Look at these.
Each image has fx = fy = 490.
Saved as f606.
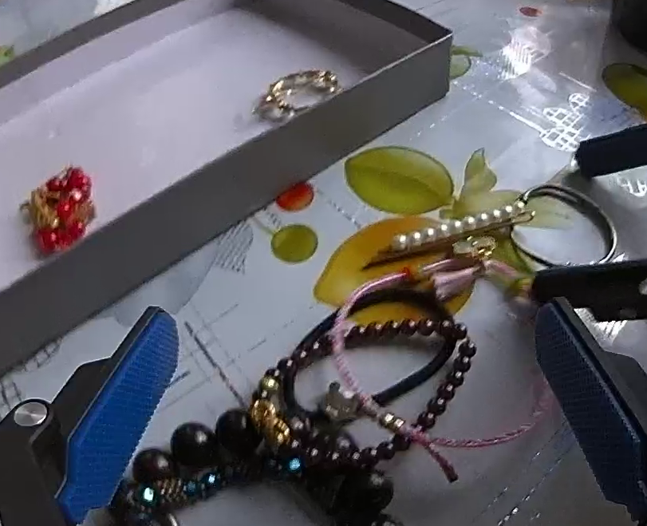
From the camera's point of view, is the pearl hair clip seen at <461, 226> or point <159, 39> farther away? Point <159, 39>.
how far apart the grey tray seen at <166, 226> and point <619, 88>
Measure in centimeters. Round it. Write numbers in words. Twenty-six centimetres.
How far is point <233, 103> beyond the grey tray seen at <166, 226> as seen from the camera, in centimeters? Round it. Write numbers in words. Eight centimetres.
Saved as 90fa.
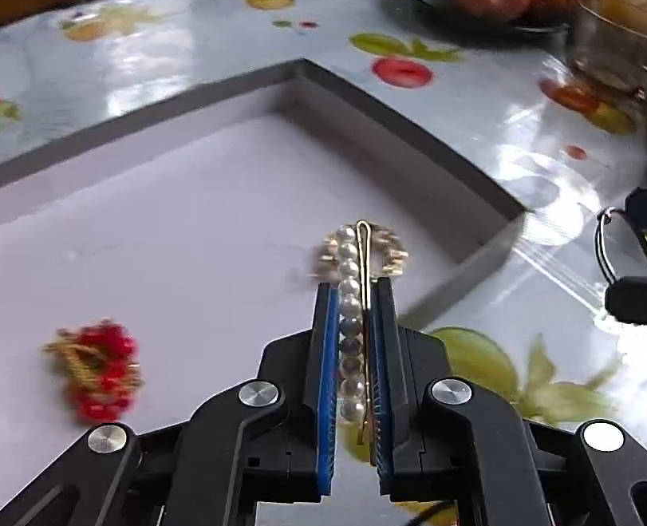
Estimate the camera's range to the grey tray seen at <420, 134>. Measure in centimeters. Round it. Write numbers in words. Twenty-seven centimetres.
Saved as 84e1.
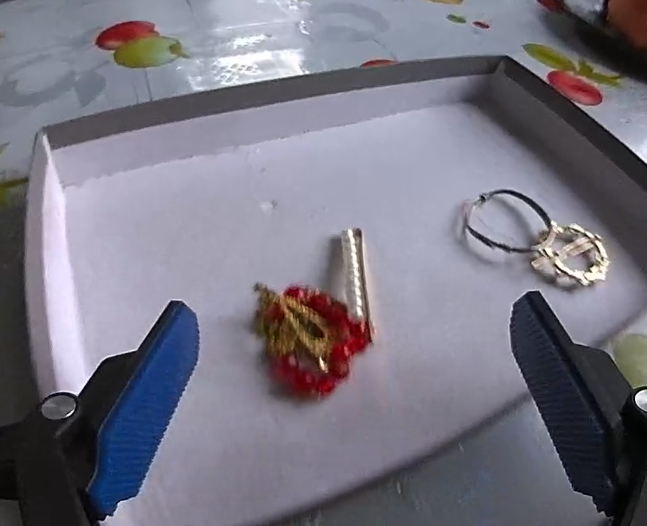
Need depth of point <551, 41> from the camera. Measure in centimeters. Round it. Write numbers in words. Forty-two centimetres.
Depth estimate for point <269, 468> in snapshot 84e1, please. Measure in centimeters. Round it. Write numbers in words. Sixteen centimetres.
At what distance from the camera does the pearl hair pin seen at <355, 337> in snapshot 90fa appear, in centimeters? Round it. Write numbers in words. Thirteen centimetres.
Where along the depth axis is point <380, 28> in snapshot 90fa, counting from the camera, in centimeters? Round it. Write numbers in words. Forty-five centimetres.
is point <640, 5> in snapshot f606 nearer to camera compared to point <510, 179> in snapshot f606 No.
